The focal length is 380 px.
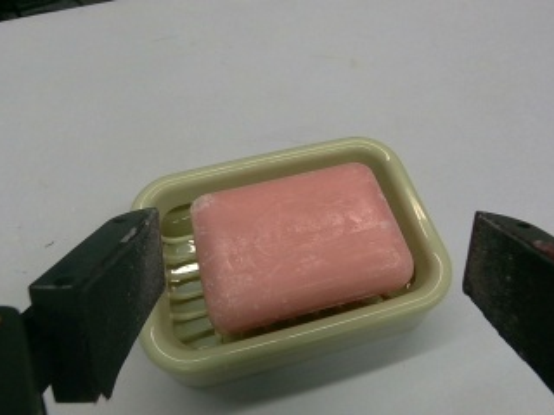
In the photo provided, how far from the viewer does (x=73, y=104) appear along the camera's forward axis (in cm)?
22.9

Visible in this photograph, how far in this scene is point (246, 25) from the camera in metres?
0.265

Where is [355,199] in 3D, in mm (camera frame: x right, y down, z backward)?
(30, -3, -144)

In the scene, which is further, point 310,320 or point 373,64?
point 373,64

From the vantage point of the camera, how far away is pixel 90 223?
0.190 meters

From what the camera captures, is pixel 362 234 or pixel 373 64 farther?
pixel 373 64

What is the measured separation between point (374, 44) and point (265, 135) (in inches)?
4.30

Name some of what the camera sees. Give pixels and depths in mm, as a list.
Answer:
- soap dish (291,260): 134 mm

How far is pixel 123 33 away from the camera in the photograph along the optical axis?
260 millimetres

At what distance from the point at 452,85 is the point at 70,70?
0.809 feet

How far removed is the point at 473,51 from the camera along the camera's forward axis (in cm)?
25.4

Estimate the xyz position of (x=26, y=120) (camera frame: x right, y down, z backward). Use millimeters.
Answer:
(-149, -52, -223)

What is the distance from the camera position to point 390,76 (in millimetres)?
241

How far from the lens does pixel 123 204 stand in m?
0.196

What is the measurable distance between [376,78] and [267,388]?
19.2 cm

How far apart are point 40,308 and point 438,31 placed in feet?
0.949

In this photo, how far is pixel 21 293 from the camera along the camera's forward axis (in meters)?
0.173

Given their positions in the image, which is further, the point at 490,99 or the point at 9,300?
the point at 490,99
